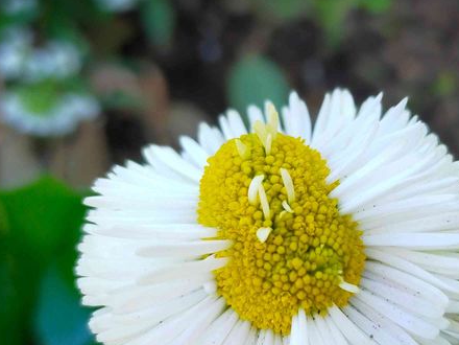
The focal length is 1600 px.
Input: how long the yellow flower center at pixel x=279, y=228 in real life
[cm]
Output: about 1.9cm
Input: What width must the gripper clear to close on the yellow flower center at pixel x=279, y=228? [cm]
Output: about 1.3cm
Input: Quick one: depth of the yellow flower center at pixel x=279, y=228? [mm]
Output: about 160mm
